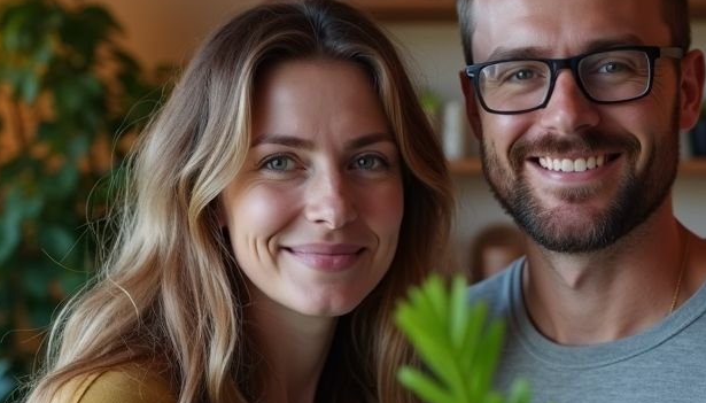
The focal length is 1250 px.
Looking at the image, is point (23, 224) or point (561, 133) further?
point (23, 224)

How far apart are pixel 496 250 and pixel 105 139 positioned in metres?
1.33

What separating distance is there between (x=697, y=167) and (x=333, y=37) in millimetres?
2626

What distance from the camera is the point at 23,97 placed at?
3842mm

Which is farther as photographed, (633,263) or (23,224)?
(23,224)

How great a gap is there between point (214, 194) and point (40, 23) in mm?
2536

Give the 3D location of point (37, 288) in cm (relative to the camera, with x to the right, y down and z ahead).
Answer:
(-95, 27, 382)

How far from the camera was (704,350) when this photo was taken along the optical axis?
1.57 meters

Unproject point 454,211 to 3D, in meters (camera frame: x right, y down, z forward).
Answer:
(0.15, 0.01, 1.80)

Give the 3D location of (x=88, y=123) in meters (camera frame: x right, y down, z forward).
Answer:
(-0.81, -0.24, 3.91)

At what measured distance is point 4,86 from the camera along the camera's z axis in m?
4.28

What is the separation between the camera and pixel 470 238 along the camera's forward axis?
4300 mm

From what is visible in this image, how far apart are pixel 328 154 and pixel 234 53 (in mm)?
174

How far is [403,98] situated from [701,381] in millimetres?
531

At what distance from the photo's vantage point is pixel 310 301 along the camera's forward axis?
1.58 meters

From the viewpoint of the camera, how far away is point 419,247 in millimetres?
1772

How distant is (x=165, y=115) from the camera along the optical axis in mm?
1666

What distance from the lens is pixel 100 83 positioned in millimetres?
3886

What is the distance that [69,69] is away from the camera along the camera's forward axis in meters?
3.94

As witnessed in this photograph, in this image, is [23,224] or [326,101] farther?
[23,224]

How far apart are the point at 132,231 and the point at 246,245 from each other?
0.23 m
